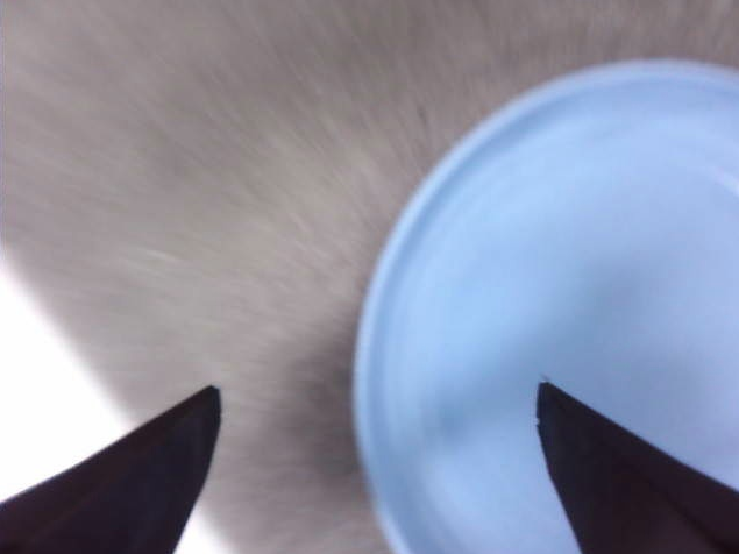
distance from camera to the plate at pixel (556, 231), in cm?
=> 18.2cm.
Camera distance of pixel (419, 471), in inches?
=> 6.9in.
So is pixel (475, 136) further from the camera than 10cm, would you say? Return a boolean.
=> True
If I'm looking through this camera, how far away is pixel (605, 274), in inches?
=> 7.2in.
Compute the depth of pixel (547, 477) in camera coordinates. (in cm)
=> 18.2cm.
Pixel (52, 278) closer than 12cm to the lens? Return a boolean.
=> False
